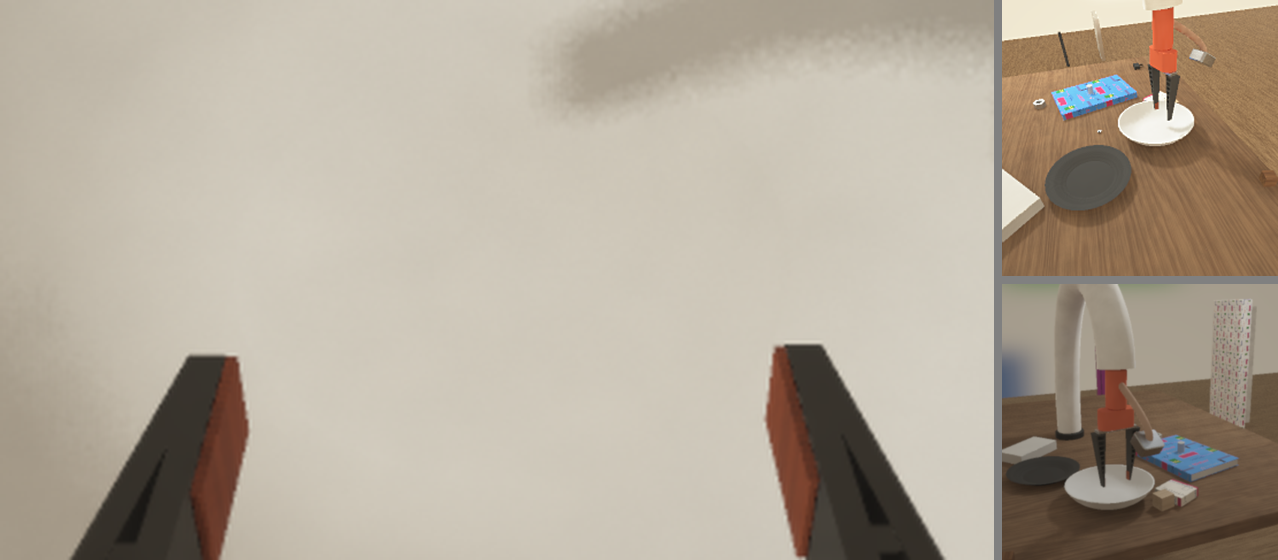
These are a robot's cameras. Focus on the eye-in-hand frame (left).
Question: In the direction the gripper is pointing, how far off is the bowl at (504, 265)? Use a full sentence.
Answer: The gripper's remaining advance to be level with the bowl at (504, 265) is 4.1cm.

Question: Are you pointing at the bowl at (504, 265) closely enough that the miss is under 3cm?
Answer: yes

